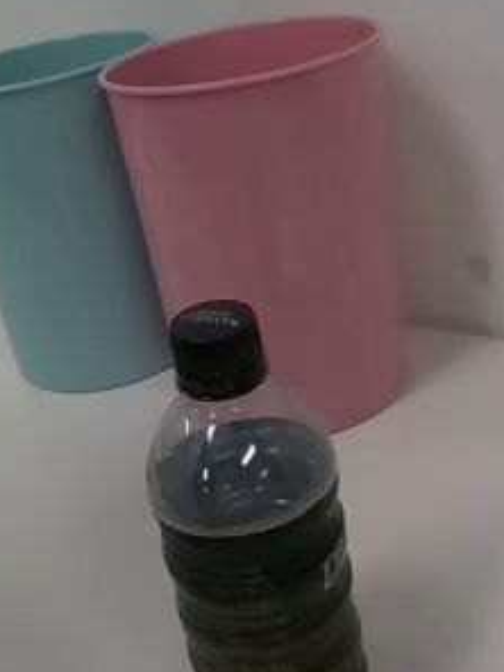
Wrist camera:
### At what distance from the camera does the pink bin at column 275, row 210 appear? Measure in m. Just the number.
0.465

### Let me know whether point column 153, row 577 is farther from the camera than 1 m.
no

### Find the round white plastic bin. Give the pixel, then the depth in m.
can't see any round white plastic bin

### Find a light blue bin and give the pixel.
column 55, row 210

